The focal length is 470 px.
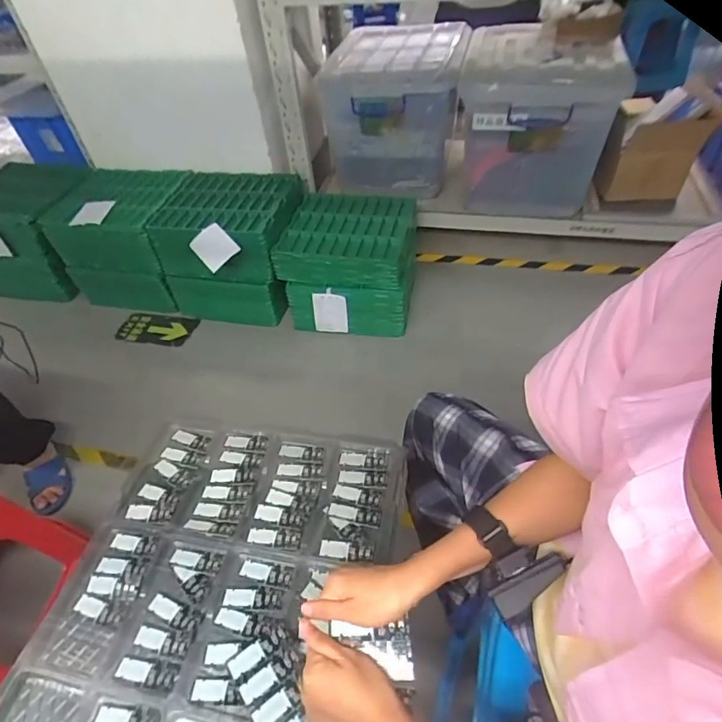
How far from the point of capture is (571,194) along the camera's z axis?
1.548 metres

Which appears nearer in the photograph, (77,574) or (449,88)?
(77,574)

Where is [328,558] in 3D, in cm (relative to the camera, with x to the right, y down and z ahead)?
(-4.2, 25.4, 60.9)

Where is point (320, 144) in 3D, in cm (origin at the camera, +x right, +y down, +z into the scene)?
(-17.2, -92.8, 202.9)

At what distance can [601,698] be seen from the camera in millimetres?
259

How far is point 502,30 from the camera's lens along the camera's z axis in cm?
165.7

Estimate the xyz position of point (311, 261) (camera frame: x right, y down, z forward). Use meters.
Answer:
(-0.149, -0.297, 1.414)

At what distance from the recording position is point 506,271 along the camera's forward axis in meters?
1.737

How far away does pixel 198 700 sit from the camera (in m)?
0.516

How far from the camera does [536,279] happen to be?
169.9 cm

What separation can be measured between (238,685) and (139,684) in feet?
0.383

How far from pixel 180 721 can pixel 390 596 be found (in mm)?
292

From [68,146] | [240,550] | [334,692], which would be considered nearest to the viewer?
[334,692]

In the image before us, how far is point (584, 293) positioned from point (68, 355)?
5.707 feet

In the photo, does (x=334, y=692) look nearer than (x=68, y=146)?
Yes

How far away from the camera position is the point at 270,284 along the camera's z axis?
1.504 metres

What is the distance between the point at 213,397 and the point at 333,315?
0.514 metres

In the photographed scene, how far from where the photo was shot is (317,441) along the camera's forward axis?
0.726 m

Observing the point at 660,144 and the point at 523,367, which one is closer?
the point at 523,367

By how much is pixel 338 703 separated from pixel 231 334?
1383 millimetres

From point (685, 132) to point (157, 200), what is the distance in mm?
1716

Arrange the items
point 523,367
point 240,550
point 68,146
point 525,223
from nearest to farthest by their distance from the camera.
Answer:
point 240,550
point 523,367
point 525,223
point 68,146

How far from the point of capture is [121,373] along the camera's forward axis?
5.290 feet
